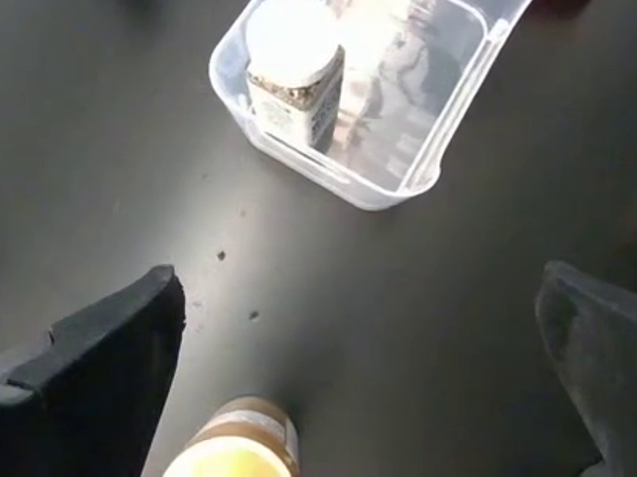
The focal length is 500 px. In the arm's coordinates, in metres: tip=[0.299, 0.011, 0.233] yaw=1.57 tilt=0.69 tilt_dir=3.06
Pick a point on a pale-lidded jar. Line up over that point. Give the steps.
Pale-lidded jar: pixel (230, 448)
Going straight down, the gripper lands at: (309, 351)
Offset right in the image ≈ -0.038 m
Offset up in the image ≈ -0.045 m
Image right, in the arm's axes = (cos(yaw), sin(yaw)) = (cos(1.57), sin(1.57)) = (0.001, 1.000)
Image up, in the arm's axes = (-sin(yaw), cos(yaw)) = (-1.000, 0.001)
Move = offset right * image right + offset up * image up = -0.038 * (0.001, 1.000) + (-0.045) * (-1.000, 0.001) = (0.045, -0.038) m
Target = tip + move = (0.299, 0.011) + (0.045, -0.038) = (0.344, -0.027) m
Distance to move = sqrt(0.045^2 + (-0.038)^2) = 0.059 m
Already lined up (within 0.02 m)? 0.059 >= 0.02, so no
